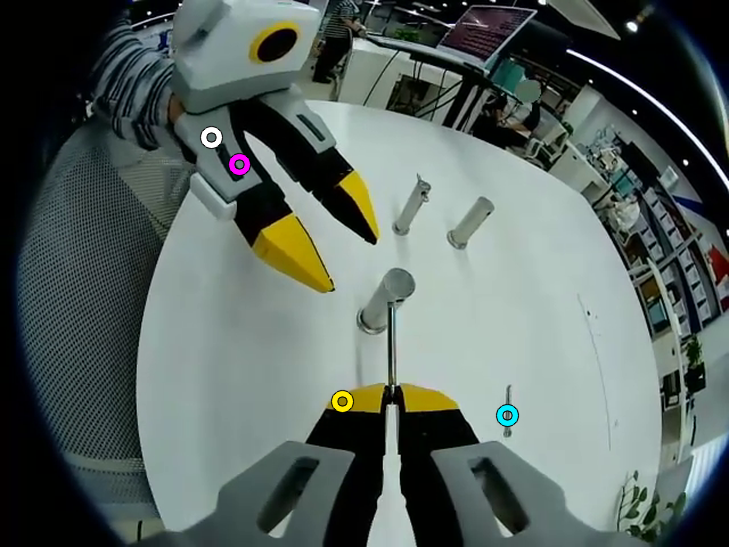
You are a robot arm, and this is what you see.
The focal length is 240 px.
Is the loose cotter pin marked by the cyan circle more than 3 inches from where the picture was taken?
Yep

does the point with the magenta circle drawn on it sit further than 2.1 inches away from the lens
Yep

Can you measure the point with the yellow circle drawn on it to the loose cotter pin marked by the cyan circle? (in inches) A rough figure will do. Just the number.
7

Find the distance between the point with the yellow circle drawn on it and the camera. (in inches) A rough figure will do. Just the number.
3

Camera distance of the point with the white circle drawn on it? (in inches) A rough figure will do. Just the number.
3

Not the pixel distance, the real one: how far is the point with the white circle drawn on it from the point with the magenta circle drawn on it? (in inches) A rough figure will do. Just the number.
1

